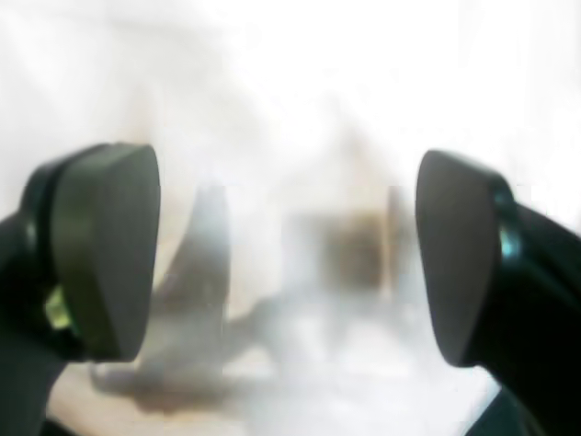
1. Is it more than 0.1 m from the camera to the spot at pixel x=443, y=0?
A: No B: Yes
B
2. The T-shirt seen at x=290, y=29 is less than 0.08 m from camera, true?
A: No B: Yes
A
3. Measure how far the spot at pixel x=196, y=271 and the T-shirt seen at x=290, y=29 are from each other.
A: 0.050 m B: 0.025 m C: 0.098 m
C
4. Quick one: depth of the spot at pixel x=61, y=293?
A: 0.078 m B: 0.050 m
A
5. Let me check the distance from the spot at pixel x=520, y=30 to the spot at pixel x=426, y=335.
A: 0.654 m B: 0.364 m C: 0.113 m D: 0.202 m
C
